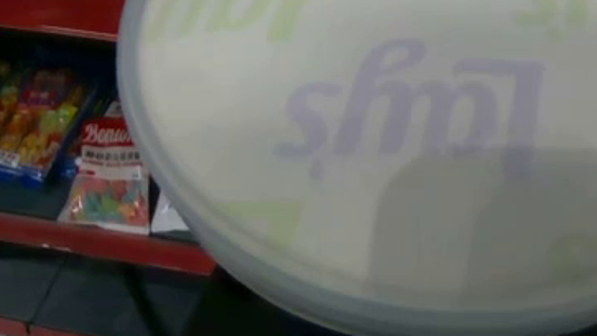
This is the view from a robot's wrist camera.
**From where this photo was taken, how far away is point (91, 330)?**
Roughly 109.1 centimetres.

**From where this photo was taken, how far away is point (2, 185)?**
Roughly 80.1 centimetres.

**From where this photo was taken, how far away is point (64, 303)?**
Roughly 112.6 centimetres.

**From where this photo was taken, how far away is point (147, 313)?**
Roughly 109.2 centimetres.

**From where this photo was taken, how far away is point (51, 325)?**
Roughly 110.6 centimetres.

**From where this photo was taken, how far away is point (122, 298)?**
Roughly 111.3 centimetres.

